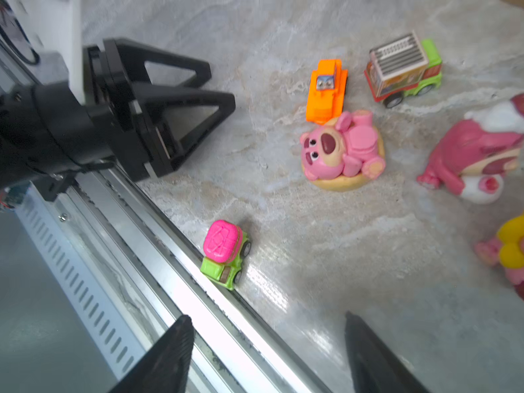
Q: I need the width of the pink-green car at pixel [227, 243].
A: 3.3 cm
Q: How far would I have to move to get from the pink figurine at pixel [476, 153] to the pink-green car at pixel [227, 243] in a straight line?
A: 15.8 cm
Q: what is distance of the pink-green car at pixel [227, 243] to the camera
A: 16.7 cm
